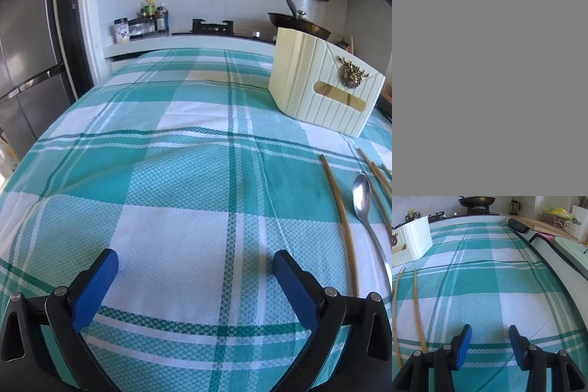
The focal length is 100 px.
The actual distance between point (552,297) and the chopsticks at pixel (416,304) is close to 0.229 metres.
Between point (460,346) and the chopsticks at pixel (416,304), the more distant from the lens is the chopsticks at pixel (416,304).
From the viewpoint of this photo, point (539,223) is 0.326 metres away.
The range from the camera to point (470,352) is 0.103 metres.
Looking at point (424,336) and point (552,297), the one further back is point (552,297).
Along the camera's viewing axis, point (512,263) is 0.223 metres out.
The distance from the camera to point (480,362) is 0.095 metres.
